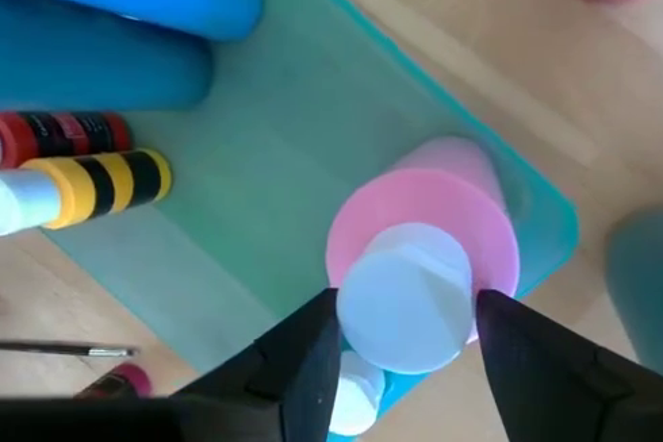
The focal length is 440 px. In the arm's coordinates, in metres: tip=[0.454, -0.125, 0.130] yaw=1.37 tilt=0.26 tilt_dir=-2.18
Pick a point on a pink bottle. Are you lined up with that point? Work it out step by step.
Pink bottle: pixel (424, 269)
Where the gripper would land: (416, 308)
Offset right in the picture ≈ 0.002 m
Offset up in the picture ≈ 0.014 m
Picture right, in the arm's axes = (cos(yaw), sin(yaw)) = (cos(1.37), sin(1.37)) = (0.199, 0.980)
Picture up, in the arm's axes = (-sin(yaw), cos(yaw)) = (-0.980, 0.199)
Move = offset right × picture right + offset up × picture up = 0.002 × (0.199, 0.980) + 0.014 × (-0.980, 0.199) = (-0.013, 0.005) m
Goal = tip + move = (0.454, -0.125) + (-0.013, 0.005) = (0.441, -0.120) m
Length of the move = √((-0.013)² + 0.005²) = 0.014 m
Lined up (within 0.02 m)? 0.014 < 0.02, so yes
